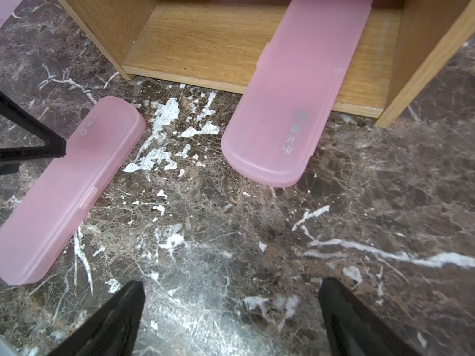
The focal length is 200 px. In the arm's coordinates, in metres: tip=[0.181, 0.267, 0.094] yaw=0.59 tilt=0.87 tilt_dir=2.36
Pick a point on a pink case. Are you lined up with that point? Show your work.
Pink case: pixel (31, 239)
Where the gripper would land, going straight down: (251, 280)
Offset right in the image ≈ -0.228 m
Offset up in the image ≈ 0.033 m
Image right, in the arm's axes = (cos(yaw), sin(yaw)) = (cos(0.59), sin(0.59)) = (0.831, 0.556)
Image up, in the arm's axes = (-sin(yaw), cos(yaw)) = (-0.556, 0.831)
Move = offset right × image right + offset up × image up = -0.228 × (0.831, 0.556) + 0.033 × (-0.556, 0.831) = (-0.208, -0.099) m
Goal = tip + move = (0.181, 0.267) + (-0.208, -0.099) = (-0.027, 0.168) m
Length of the move = √((-0.208)² + (-0.099)²) = 0.230 m
Lined up (within 0.02 m)? 0.230 ≥ 0.02, so no
